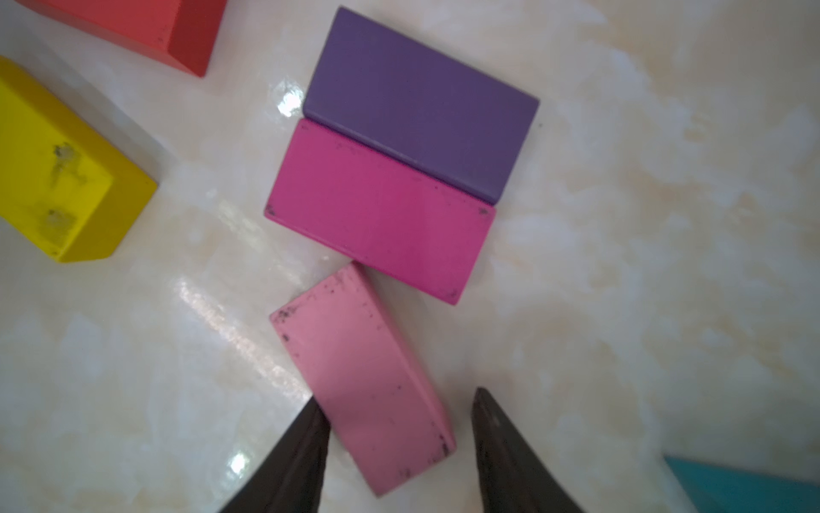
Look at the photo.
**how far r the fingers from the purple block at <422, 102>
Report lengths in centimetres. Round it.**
9

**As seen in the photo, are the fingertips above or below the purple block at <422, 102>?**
Below.

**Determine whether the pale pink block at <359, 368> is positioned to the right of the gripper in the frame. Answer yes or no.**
No.

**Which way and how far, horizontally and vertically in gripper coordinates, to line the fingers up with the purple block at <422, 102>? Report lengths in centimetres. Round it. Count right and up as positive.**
(1, 9)

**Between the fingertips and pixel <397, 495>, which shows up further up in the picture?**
The fingertips.

